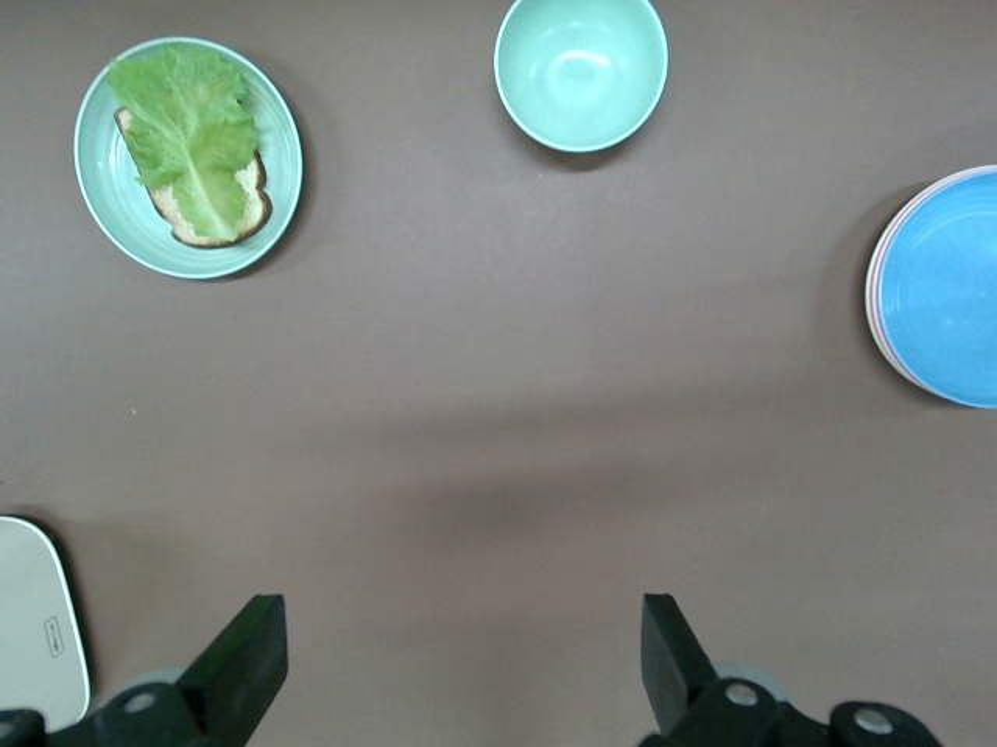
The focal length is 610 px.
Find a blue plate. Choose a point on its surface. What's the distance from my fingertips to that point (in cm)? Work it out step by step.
Where the fingertips would meet: pixel (465, 608), depth ≈ 16.4 cm
Blue plate: pixel (937, 296), depth ≈ 52.5 cm
Ahead = object depth - fingertip depth = 52.5 - 16.4 = 36.1 cm
Right of the fingertips ≈ 39.1 cm
Down from the fingertips ≈ -13.6 cm
Total distance = √(ahead² + right² + down²) = √(36.1² + 39.1² + (-13.6)²) = 54.9 cm
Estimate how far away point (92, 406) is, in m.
0.579
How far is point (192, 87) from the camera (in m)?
0.506
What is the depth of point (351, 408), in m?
0.568
